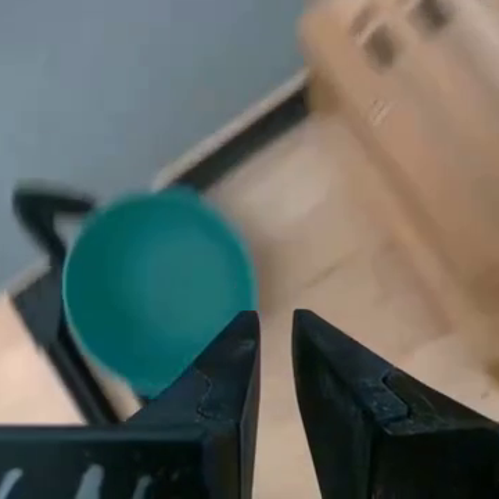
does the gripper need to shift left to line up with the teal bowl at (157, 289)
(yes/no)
Yes.

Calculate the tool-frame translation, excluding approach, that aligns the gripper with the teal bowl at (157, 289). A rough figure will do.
8 centimetres left and 10 centimetres down.

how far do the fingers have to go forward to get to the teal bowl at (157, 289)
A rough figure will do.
26 centimetres forward.

